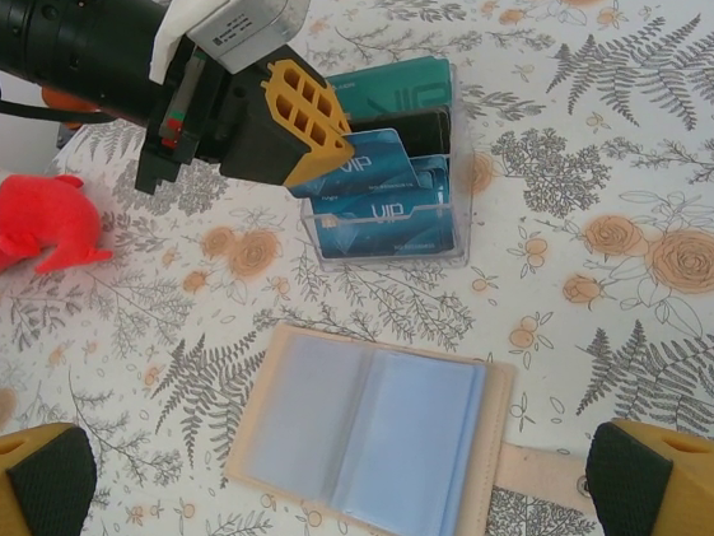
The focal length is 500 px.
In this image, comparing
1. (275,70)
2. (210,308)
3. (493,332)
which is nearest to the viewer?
(275,70)

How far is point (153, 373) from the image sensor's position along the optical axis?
0.380m

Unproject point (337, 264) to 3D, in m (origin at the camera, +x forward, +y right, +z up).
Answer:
(0.364, -0.014, 0.003)

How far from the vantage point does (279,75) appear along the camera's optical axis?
23.8 cm

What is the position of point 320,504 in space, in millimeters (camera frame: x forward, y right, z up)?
(287, -21, -136)

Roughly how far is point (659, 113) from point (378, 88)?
7.19 inches

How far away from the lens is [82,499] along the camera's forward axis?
0.090 metres

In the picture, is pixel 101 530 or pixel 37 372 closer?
pixel 101 530

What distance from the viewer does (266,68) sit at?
23.4 centimetres

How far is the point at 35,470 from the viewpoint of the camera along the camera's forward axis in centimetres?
7.6

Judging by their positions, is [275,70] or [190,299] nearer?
[275,70]

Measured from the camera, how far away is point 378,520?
27.0 centimetres

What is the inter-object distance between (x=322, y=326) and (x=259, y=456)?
0.304 feet

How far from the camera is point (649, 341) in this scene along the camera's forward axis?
268mm

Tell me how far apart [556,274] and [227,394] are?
23.0cm

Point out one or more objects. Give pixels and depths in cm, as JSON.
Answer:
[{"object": "card holder", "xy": [369, 438], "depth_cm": 29.0}, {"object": "floral counter", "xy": [644, 113], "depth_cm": 33.2}]

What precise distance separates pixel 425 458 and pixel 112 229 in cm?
37.7

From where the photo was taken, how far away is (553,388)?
274 millimetres
